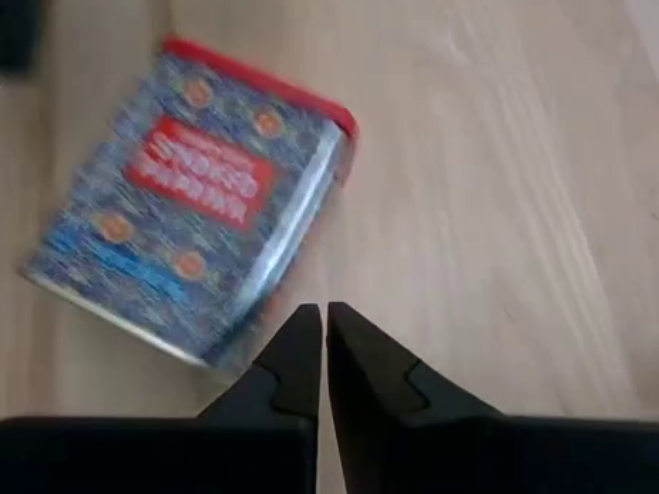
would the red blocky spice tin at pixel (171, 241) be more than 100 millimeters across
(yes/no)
no
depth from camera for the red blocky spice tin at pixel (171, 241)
about 11.5 centimeters
